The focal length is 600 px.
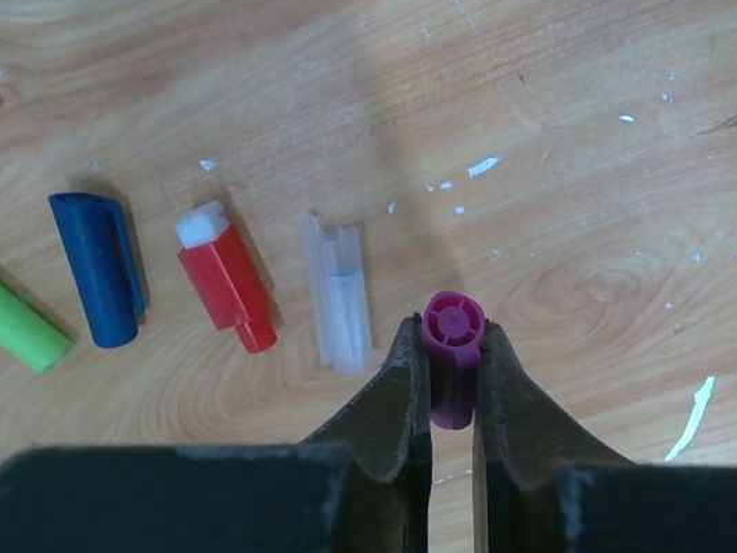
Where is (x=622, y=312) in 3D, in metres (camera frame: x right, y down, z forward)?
(0.073, 0.011, 0.164)

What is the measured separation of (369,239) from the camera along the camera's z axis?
0.534 ft

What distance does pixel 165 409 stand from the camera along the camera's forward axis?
0.630 ft

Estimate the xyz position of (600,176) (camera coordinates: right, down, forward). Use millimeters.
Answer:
(61, -26, 149)

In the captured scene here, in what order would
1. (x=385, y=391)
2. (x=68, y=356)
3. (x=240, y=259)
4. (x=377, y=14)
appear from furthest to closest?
(x=68, y=356), (x=240, y=259), (x=377, y=14), (x=385, y=391)

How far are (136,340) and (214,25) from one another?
0.090 m

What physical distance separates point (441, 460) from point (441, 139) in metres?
0.103

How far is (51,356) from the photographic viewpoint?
0.581 ft

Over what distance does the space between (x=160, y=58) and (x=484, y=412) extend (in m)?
0.115

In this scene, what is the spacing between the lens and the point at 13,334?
0.570 feet

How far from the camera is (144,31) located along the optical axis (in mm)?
148

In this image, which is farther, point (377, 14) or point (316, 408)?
point (316, 408)

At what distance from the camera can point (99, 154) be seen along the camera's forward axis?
161 millimetres

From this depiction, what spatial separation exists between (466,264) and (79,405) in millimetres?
123

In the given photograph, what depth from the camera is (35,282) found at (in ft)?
0.583

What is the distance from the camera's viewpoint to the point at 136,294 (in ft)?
0.563

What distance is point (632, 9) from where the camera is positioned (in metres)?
0.132

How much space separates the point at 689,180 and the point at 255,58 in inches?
4.49

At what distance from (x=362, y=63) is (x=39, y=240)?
98 millimetres

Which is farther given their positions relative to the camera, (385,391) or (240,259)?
(240,259)

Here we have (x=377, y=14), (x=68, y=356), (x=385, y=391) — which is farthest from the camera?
(x=68, y=356)

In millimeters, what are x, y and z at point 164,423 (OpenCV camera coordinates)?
(-61, 44, 194)

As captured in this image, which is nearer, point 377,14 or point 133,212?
point 377,14
